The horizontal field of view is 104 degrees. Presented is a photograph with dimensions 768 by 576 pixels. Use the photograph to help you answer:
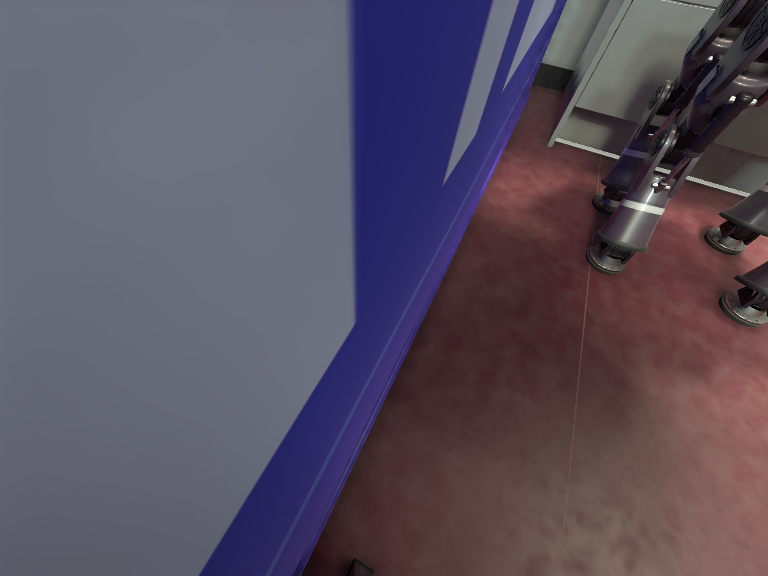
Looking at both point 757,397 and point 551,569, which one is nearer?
point 551,569

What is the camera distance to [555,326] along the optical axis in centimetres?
70.1

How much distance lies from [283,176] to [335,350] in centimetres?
10.3

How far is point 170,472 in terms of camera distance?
66 mm

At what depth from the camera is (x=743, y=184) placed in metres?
1.05

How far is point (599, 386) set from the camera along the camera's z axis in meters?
0.62

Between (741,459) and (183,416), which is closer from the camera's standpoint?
(183,416)

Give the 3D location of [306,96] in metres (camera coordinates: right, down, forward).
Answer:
(-0.015, -0.037, 0.058)

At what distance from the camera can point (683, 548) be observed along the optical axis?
0.48m

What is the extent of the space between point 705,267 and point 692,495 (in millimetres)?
648

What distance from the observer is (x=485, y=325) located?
68.9 centimetres

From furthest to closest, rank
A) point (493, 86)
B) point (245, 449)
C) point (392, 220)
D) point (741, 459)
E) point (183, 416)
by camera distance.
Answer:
point (741, 459) > point (493, 86) > point (392, 220) > point (245, 449) > point (183, 416)

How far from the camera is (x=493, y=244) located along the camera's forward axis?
84.2 cm

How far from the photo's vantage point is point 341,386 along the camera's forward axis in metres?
0.20

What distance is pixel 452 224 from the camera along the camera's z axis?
18.44 inches

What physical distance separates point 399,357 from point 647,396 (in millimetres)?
522

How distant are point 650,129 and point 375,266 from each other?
3.522 feet

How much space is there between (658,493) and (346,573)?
54.0 cm

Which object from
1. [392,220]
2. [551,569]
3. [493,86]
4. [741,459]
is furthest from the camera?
[741,459]

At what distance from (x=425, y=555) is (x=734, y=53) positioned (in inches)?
37.61

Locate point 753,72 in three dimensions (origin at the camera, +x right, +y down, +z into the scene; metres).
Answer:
(0.621, -0.362, 0.504)

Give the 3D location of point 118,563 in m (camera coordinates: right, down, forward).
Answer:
(-0.055, 0.057, 0.062)

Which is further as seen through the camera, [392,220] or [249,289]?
[392,220]
